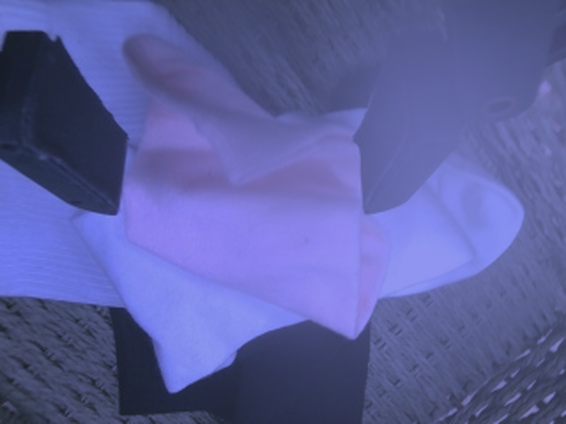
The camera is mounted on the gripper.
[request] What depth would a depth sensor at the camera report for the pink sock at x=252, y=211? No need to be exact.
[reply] Approximately 12 centimeters.
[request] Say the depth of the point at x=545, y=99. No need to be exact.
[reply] Roughly 13 centimeters from the viewpoint.
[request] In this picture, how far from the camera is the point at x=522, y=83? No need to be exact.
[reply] It's 6 centimeters away.
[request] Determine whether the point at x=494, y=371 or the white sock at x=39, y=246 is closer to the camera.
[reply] That would be the white sock at x=39, y=246.
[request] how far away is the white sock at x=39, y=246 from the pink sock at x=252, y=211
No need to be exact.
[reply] Close to 10 centimeters.
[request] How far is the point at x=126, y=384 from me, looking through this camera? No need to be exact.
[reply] Roughly 17 centimeters from the viewpoint.
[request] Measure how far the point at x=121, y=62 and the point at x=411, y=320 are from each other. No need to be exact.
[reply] About 18 centimeters apart.
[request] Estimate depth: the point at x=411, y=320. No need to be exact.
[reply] Looks like 20 centimeters.
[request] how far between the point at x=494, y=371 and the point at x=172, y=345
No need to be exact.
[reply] Roughly 17 centimeters in a straight line.
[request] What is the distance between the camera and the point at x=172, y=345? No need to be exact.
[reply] Maybe 15 centimeters.
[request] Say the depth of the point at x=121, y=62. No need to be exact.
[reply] Looks like 14 centimeters.
